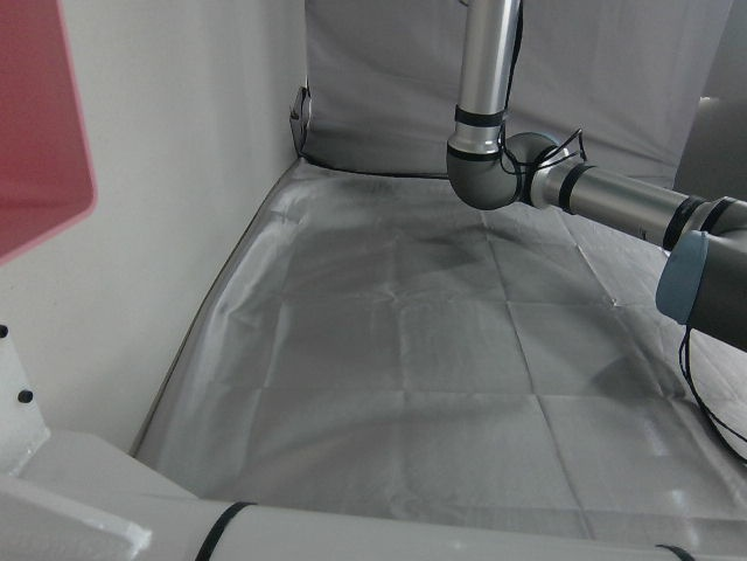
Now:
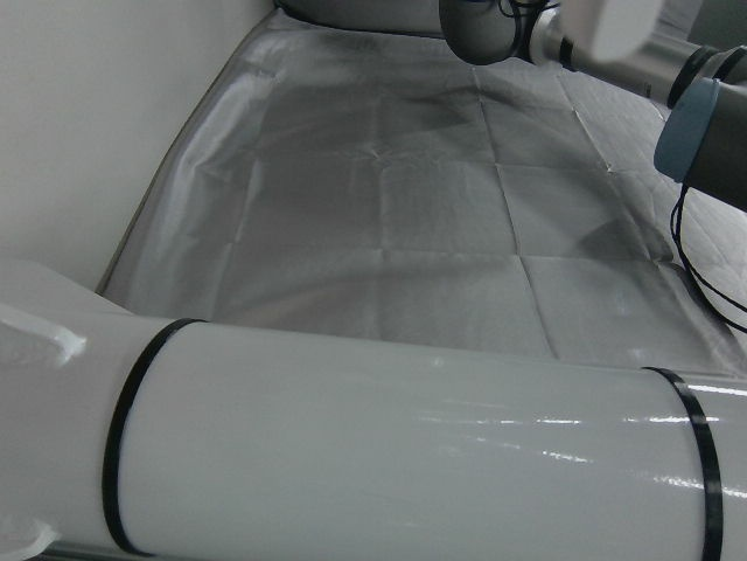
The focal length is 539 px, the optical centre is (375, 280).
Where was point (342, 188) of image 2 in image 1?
[363, 330]
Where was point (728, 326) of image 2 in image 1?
[745, 467]
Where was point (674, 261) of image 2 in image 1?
[686, 397]
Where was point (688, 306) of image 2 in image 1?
[705, 446]
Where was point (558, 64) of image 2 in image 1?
[558, 208]
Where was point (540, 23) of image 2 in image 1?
[539, 174]
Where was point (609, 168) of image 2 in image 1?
[615, 303]
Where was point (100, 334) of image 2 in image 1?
[163, 524]
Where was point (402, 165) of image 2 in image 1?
[418, 305]
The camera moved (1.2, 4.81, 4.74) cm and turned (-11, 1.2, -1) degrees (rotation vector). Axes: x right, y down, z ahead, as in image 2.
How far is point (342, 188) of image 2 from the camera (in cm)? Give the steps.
In image 1: (363, 330)
Lens distortion: small
Without the rotation = (363, 330) rotated by (11, -1.2, 1) degrees = (352, 226)
Parallax in y = 226 - 188 = 38 px
Pixels from centre = 226 - 280 = -54 px
Depth = (focal length * move down - pixels from centre * move ahead) / parallax = (539 * 4.81 - (-54) * 4.74) / 38 = (2592.59 - (-255.96)) / 38 = 2848.55 / 38 = 75.0 cm
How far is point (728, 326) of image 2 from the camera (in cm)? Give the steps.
In image 1: (745, 467)
Lens distortion: small
Without the rotation = (745, 467) rotated by (11, -1.2, 1) degrees = (710, 361)
Parallax in y = 361 - 326 = 35 px
Pixels from centre = 361 - 280 = 81 px
Depth = (focal length * move down - pixels from centre * move ahead) / parallax = (539 * 4.81 - 81 * 4.74) / 35 = (2592.59 - 383.94) / 35 = 2208.65 / 35 = 63.1 cm
